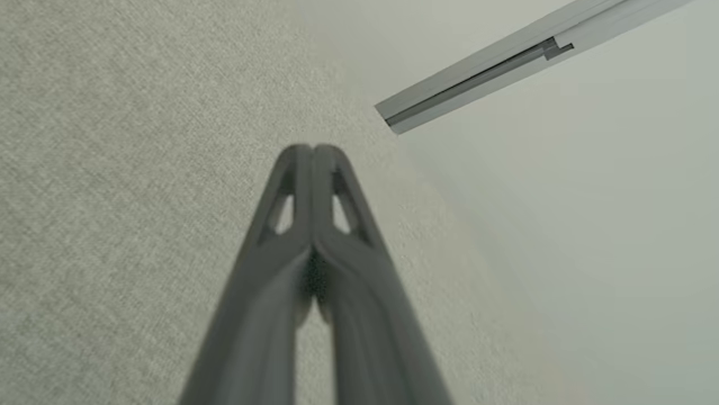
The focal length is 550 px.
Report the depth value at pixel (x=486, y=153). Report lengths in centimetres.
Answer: 82.7 centimetres.
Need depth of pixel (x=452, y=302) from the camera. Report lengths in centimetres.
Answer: 40.3 centimetres.
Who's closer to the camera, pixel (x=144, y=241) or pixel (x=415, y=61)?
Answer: Pixel (x=144, y=241).
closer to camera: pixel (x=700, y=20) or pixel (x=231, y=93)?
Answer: Pixel (x=231, y=93).
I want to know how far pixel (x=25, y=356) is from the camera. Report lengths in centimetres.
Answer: 15.5 centimetres.
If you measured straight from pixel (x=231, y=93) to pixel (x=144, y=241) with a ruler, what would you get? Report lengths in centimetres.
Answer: 10.4 centimetres.
